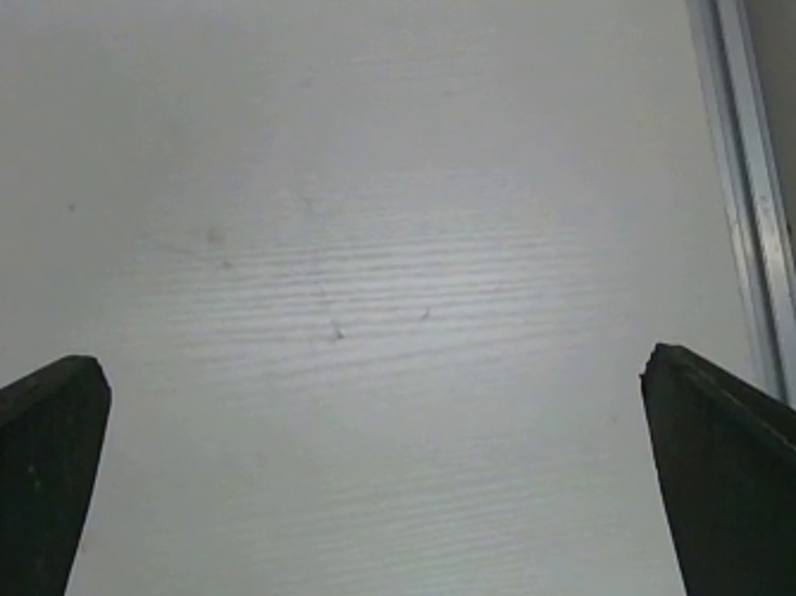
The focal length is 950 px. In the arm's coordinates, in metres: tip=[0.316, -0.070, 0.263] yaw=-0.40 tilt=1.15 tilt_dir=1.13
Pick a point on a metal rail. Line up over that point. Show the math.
Metal rail: pixel (725, 127)
Spot straight below the gripper: (340, 459)
Gap right in the image ≈ 0.180 m
Gap up in the image ≈ 0.153 m
Image right, in the arm's axes = (cos(yaw), sin(yaw)) = (cos(-0.40), sin(-0.40)) = (0.921, -0.389)
Image up, in the arm's axes = (-sin(yaw), cos(yaw)) = (0.389, 0.921)
Move = gap right · image right + gap up · image up = 0.180 · (0.921, -0.389) + 0.153 · (0.389, 0.921) = (0.225, 0.071) m
Goal = tip + move = (0.316, -0.070) + (0.225, 0.071) = (0.541, 0.001) m
Distance to move = √(0.225² + 0.071²) = 0.236 m
Already lined up (within 0.02 m)? 0.236 ≥ 0.02, so no
